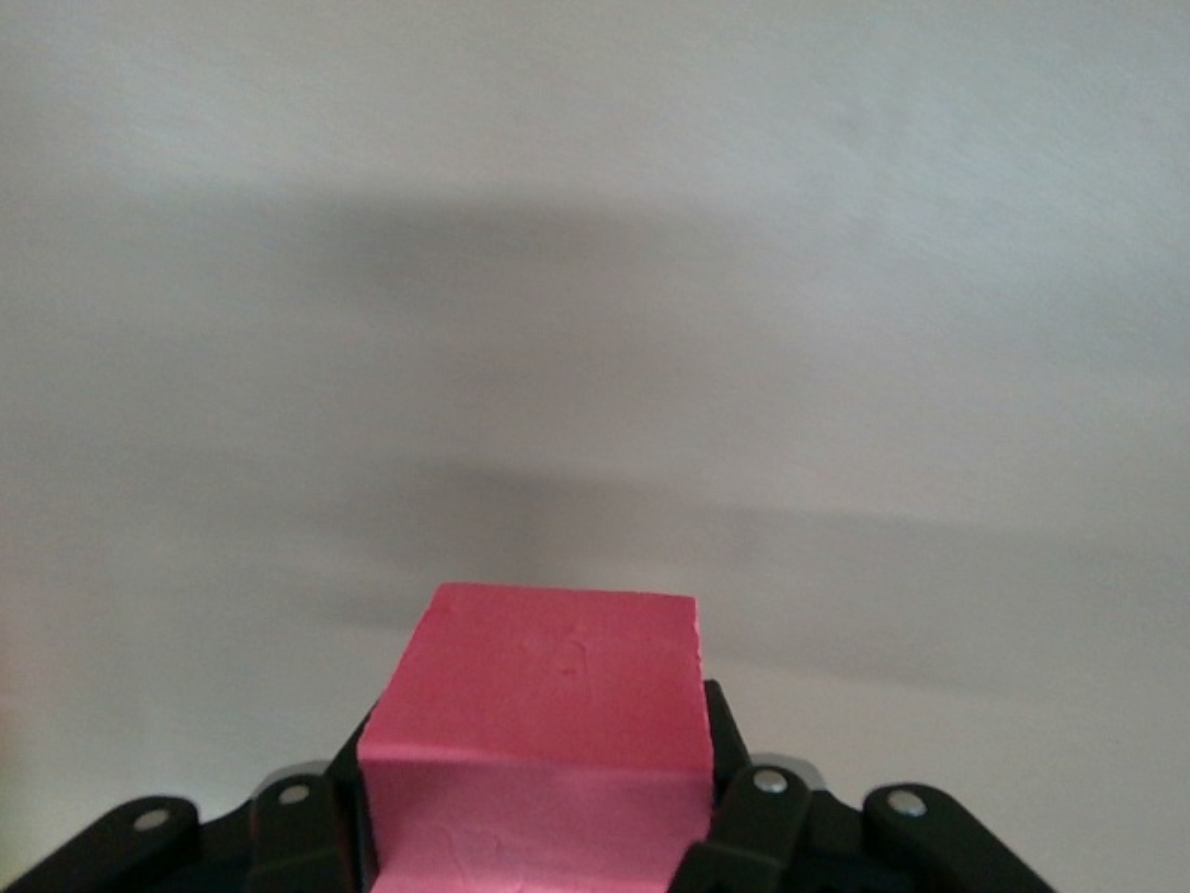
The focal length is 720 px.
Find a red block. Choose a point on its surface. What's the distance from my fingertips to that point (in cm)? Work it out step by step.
Where the fingertips would meet: at (552, 711), depth ≈ 16.4 cm
Red block: at (534, 745), depth ≈ 11.3 cm
Forward = object depth − fingertip depth = 11.3 − 16.4 = -5.1 cm
Right of the fingertips ≈ 0.1 cm
Down from the fingertips ≈ -1.3 cm
Total distance = √(forward² + right² + down²) = √((-5.1)² + 0.1² + (-1.3)²) = 5.3 cm
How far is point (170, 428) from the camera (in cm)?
26.9
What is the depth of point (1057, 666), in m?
0.266
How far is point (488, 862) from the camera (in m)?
0.115
